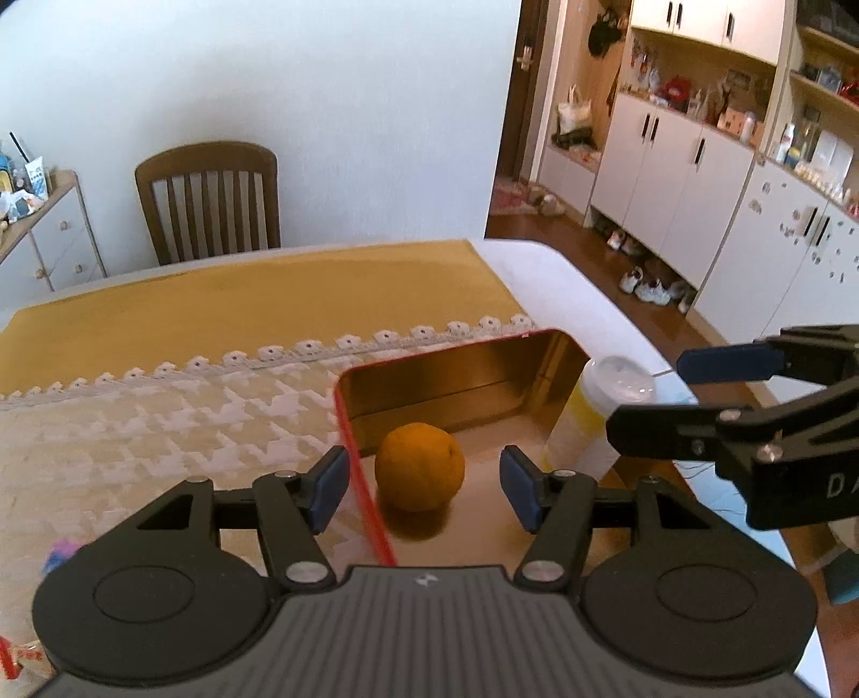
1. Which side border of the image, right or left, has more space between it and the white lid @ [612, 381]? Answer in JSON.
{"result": "left"}
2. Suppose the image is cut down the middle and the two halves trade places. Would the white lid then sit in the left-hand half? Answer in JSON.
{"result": "yes"}
